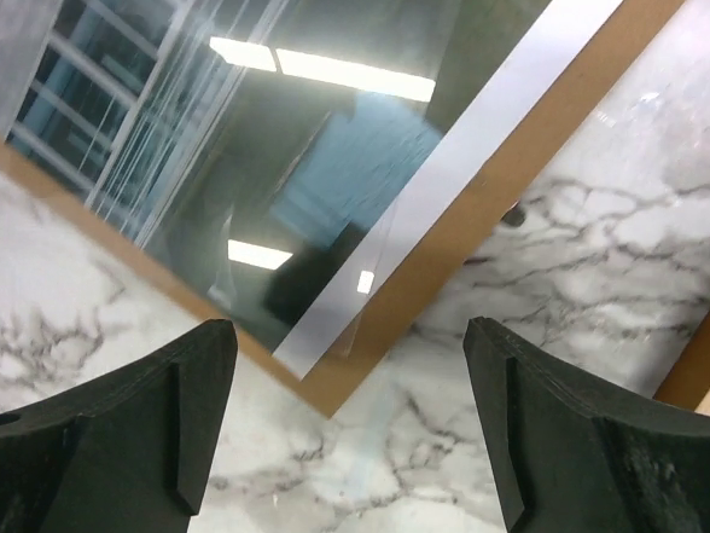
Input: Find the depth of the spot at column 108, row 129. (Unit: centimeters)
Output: ~16.4 cm
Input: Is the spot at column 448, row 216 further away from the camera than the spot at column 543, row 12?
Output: yep
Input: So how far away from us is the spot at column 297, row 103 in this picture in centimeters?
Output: ~14.7 cm
